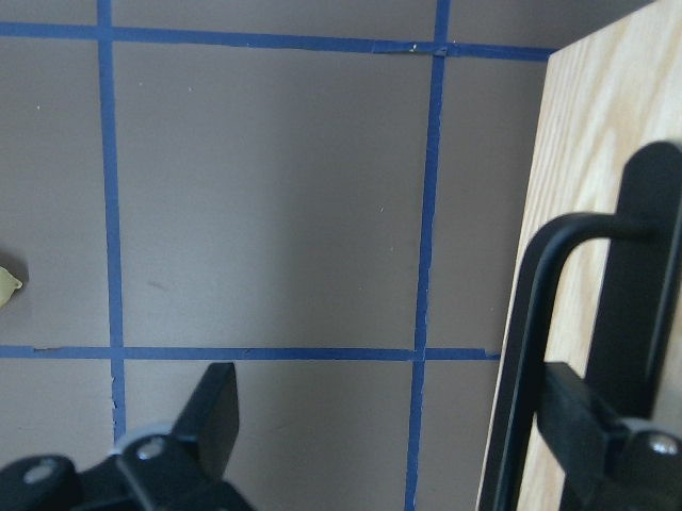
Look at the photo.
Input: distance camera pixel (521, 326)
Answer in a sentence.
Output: In camera coordinates, pixel (521, 326) has a depth of 5.4 in.
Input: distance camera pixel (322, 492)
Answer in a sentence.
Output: In camera coordinates, pixel (322, 492) has a depth of 16.3 in.
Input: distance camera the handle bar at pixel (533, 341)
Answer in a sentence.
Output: In camera coordinates, the handle bar at pixel (533, 341) has a depth of 5.3 in.
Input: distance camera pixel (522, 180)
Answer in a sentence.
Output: In camera coordinates, pixel (522, 180) has a depth of 15.0 in.
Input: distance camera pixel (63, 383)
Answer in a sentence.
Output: In camera coordinates, pixel (63, 383) has a depth of 15.2 in.
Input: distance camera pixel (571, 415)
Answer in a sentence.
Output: In camera coordinates, pixel (571, 415) has a depth of 4.7 in.
